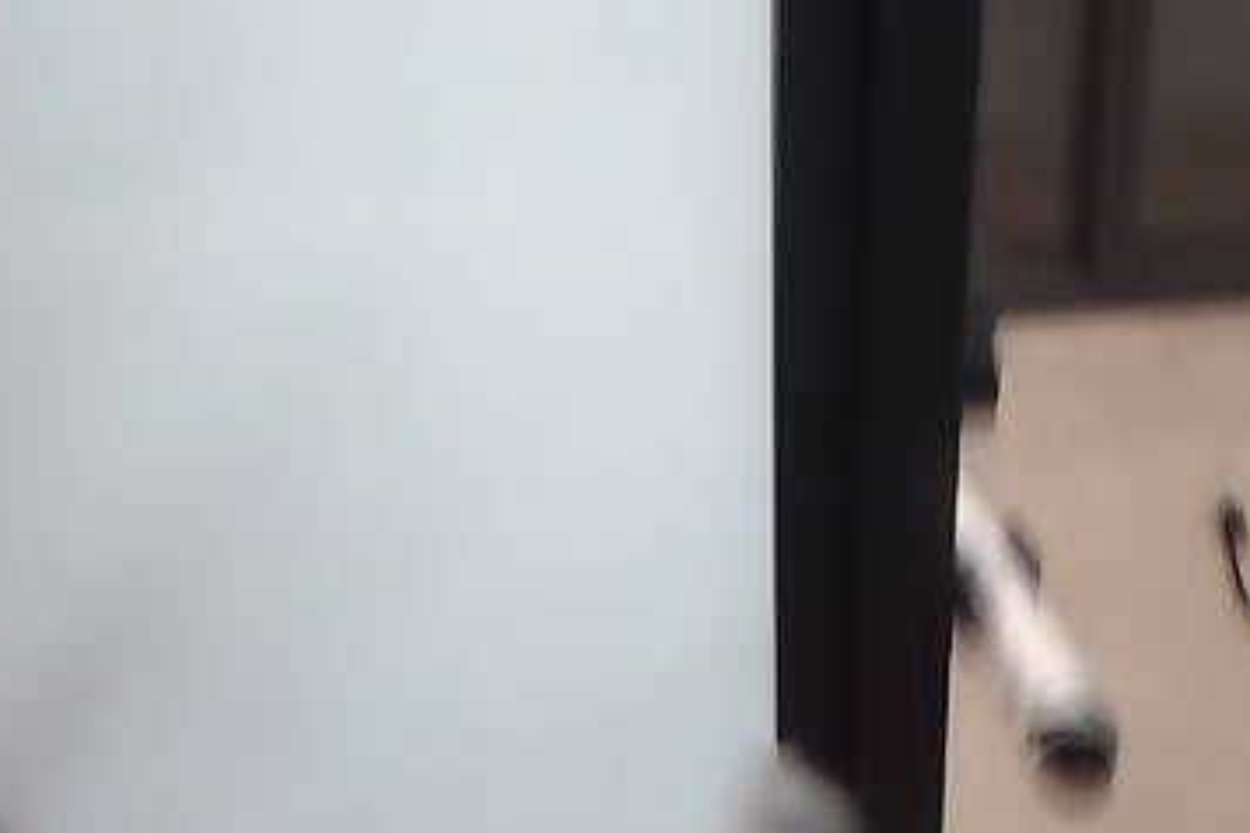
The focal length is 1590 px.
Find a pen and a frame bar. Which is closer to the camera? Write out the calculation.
Pen: pixel (1031, 638), depth: about 33.0 cm
Frame bar: pixel (866, 85), depth: about 29.9 cm
Depths: 29.9 < 33.0
Answer: frame bar
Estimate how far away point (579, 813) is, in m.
0.384
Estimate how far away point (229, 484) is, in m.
0.344
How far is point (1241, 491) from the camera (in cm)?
191.0
